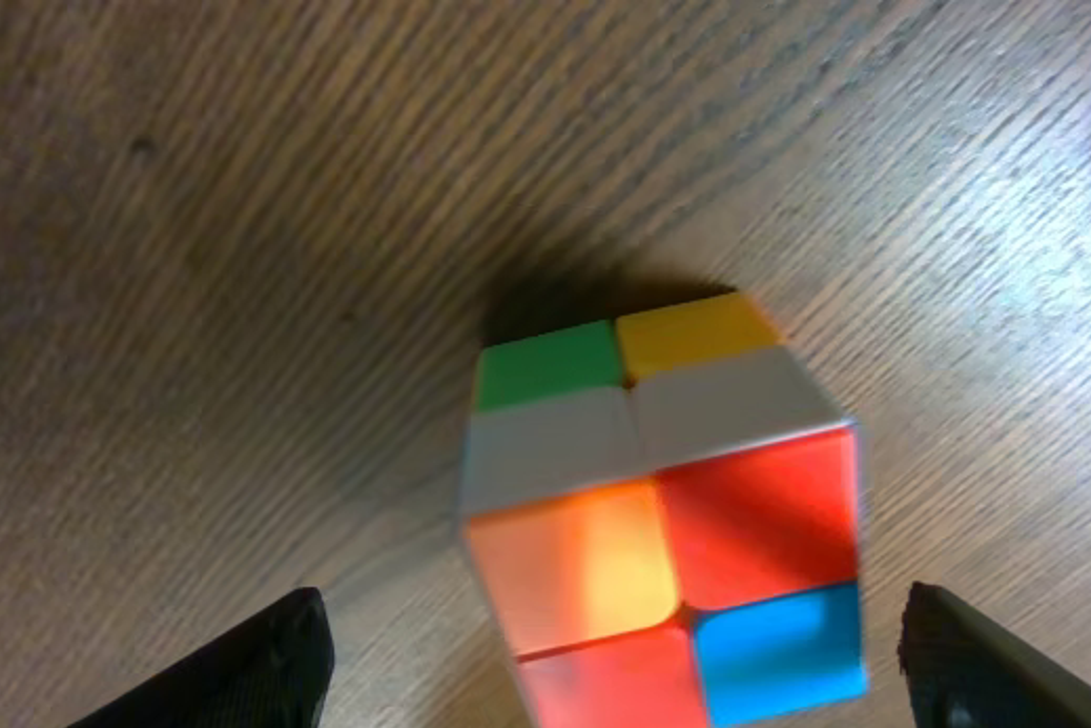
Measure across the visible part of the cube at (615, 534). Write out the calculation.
Physical size ≈ 5.0 cm
Edges: (472, 565), (859, 482)
Size in the image = sqrt((859 - 472)^2 + (565 - 482)^2) = 396 px
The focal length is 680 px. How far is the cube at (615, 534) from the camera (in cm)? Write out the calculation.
Depth = focal length * physical size / size in the image = 680 * 5.0 / 396 = 8.6 cm
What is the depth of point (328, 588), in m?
0.148
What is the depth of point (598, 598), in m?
0.090
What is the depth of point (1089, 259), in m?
0.127
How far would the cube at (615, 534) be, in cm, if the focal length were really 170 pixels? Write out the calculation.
Depth = focal length * physical size / size in the image = 170 * 5.0 / 396 = 2.1 cm
